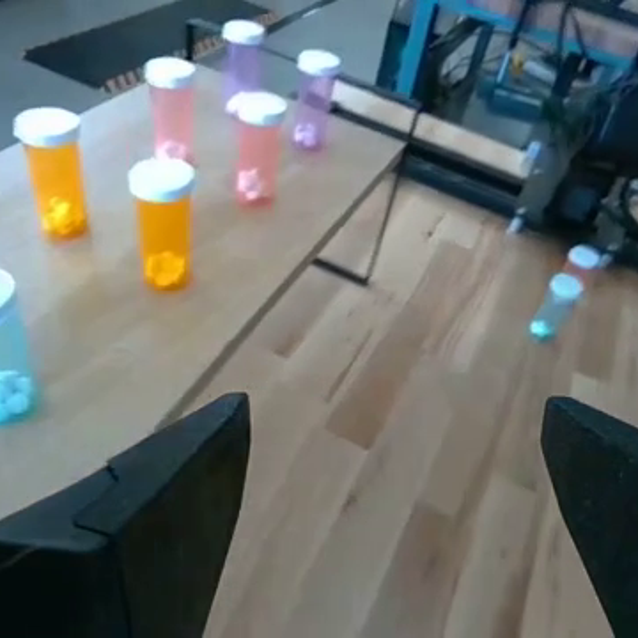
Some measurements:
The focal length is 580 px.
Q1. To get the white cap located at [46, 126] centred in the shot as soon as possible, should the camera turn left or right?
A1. Left.

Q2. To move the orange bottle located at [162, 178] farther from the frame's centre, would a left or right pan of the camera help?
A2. Right.

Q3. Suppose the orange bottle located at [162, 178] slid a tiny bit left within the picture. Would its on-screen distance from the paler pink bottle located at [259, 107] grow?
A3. Yes.

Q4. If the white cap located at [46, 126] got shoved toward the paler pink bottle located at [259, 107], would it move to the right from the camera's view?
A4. Yes.

